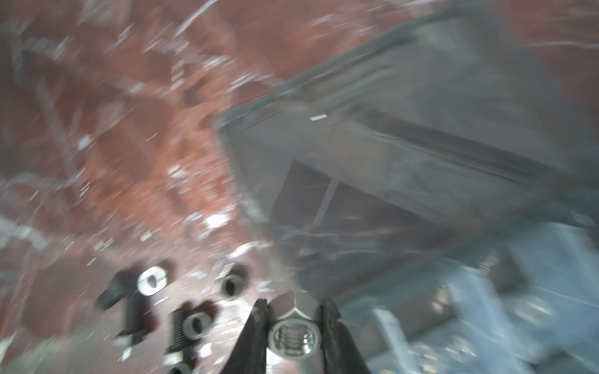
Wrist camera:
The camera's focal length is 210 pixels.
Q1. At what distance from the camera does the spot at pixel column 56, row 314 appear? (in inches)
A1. 8.8 in

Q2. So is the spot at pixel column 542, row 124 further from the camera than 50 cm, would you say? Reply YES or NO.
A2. NO

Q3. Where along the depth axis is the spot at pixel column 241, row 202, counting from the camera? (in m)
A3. 0.223 m

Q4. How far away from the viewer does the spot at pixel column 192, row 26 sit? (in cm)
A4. 23.9 cm

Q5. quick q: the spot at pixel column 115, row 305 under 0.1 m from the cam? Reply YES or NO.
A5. NO

